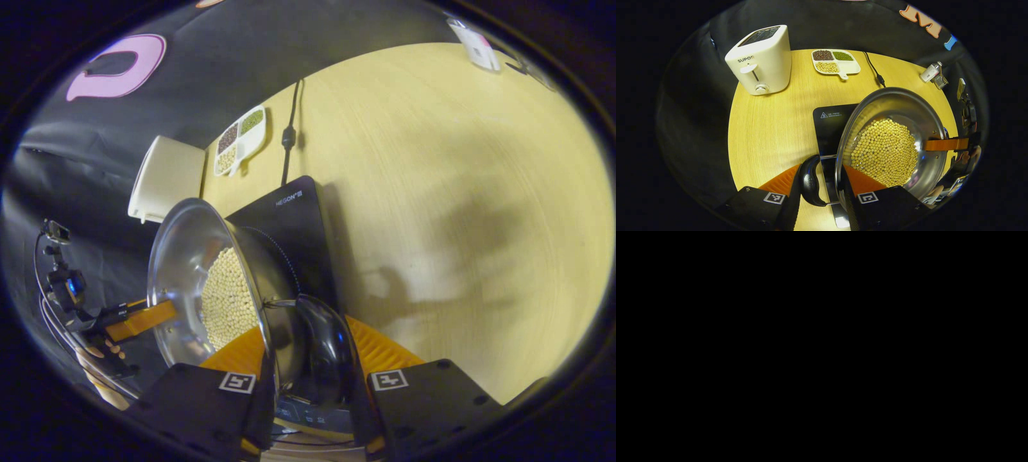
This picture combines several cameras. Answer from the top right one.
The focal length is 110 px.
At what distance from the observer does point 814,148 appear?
213mm

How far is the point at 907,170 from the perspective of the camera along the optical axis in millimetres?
161

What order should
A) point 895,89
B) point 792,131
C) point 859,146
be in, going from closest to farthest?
point 895,89, point 859,146, point 792,131

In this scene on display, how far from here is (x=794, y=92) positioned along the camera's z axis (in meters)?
0.266

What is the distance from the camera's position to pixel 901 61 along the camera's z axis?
0.425 metres

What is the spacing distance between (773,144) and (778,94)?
0.136 meters

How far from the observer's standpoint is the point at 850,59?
34.3 cm

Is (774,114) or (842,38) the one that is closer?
(774,114)

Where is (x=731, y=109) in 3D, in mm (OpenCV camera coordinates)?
(-240, -22, 225)

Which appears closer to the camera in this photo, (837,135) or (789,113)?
(837,135)

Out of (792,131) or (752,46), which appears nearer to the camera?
(752,46)

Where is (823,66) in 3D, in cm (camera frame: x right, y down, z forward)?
(0.6, -16.9, 30.7)

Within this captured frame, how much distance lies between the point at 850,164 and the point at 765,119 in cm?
20.2

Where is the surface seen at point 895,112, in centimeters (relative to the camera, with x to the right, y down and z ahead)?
(15.1, -0.9, 19.6)

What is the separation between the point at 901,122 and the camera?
0.201 m

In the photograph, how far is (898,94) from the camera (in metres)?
0.161

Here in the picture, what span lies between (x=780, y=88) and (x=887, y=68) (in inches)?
16.78

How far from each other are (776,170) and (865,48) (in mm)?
568

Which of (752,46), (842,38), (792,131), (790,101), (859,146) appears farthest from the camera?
(842,38)

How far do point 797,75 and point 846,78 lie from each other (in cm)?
13.6

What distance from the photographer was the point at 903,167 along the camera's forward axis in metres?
0.167

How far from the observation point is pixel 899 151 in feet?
0.604

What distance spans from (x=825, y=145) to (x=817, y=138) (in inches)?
0.79
